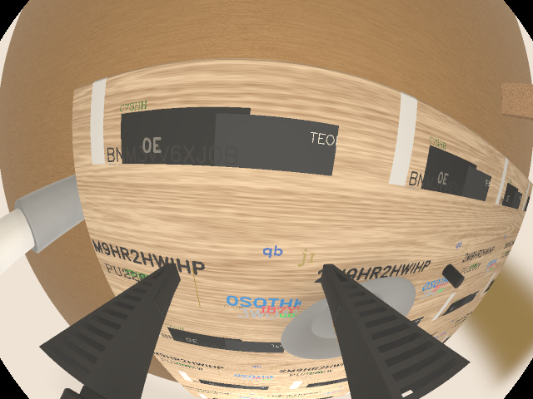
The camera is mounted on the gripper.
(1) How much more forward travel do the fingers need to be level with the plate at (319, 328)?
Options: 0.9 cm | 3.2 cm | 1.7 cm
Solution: 3.2 cm
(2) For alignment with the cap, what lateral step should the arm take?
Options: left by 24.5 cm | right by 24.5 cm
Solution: right by 24.5 cm
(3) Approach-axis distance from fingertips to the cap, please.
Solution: 1.5 cm
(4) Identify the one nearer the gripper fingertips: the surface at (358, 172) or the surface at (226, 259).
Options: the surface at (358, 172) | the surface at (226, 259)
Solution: the surface at (226, 259)
